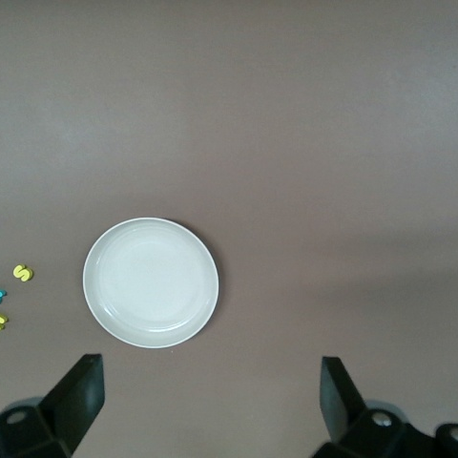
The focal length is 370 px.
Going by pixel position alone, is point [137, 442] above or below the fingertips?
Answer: below
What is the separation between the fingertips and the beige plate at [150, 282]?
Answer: 41.3 cm
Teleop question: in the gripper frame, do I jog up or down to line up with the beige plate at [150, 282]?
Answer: down
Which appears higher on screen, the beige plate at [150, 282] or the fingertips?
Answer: the beige plate at [150, 282]
